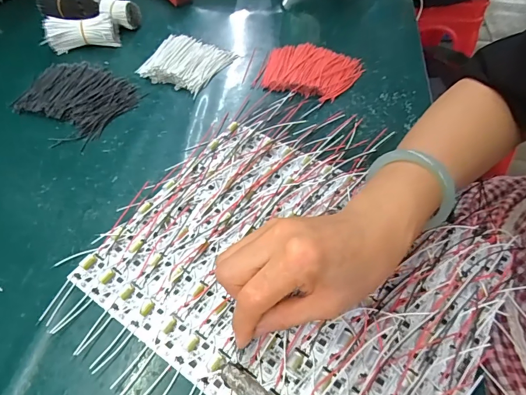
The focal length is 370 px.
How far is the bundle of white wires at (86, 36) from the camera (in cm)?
49.7
